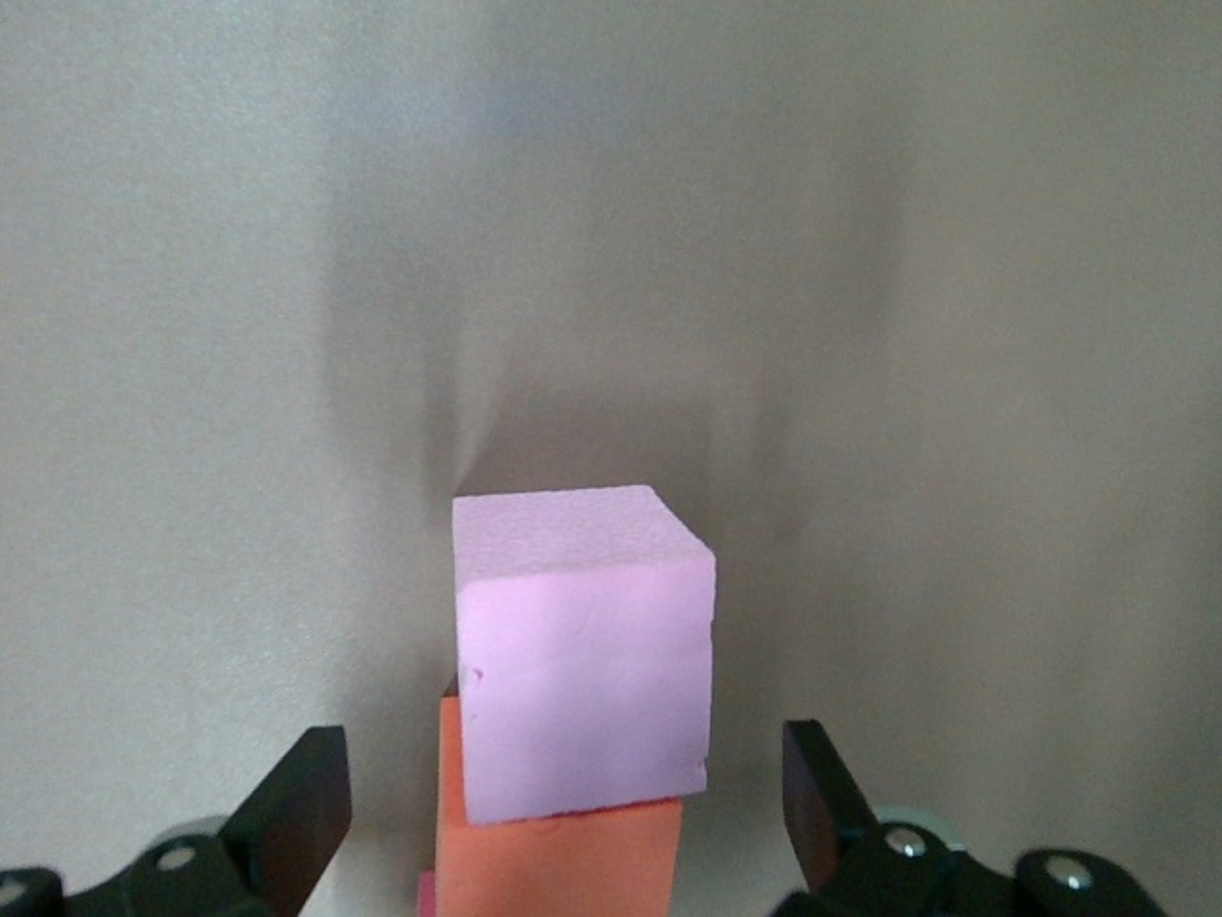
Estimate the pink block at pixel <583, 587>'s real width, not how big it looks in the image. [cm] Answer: 5.5 centimeters
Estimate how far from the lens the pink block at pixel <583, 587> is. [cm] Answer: 15.8 centimeters
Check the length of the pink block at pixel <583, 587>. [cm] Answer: 8.2 centimeters
